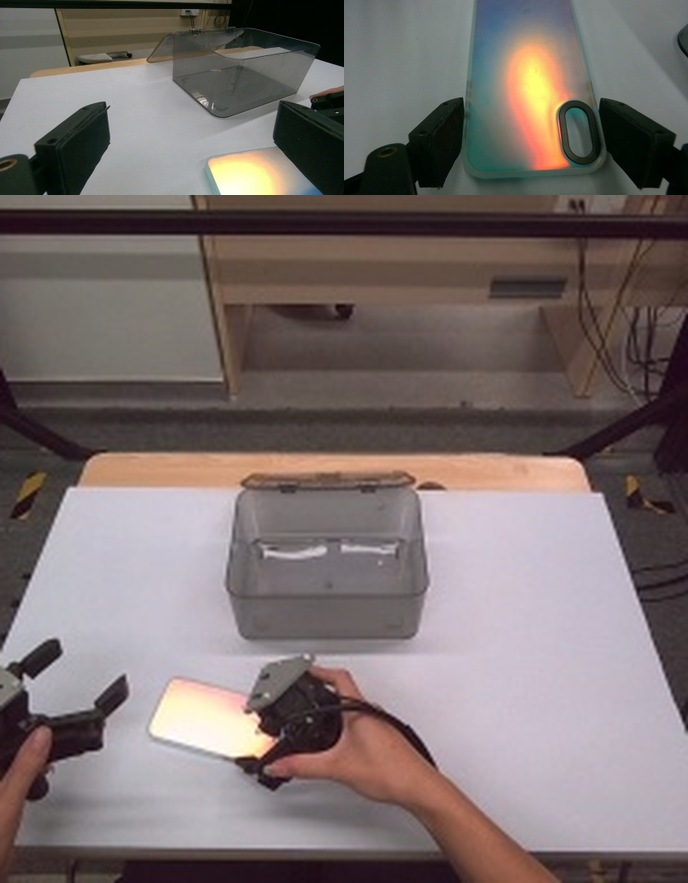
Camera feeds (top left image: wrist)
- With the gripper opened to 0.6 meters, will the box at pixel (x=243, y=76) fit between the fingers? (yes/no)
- Yes
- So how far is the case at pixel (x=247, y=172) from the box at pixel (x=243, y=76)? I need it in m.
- Approx. 0.12 meters
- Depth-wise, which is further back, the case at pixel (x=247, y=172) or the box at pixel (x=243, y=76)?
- The box
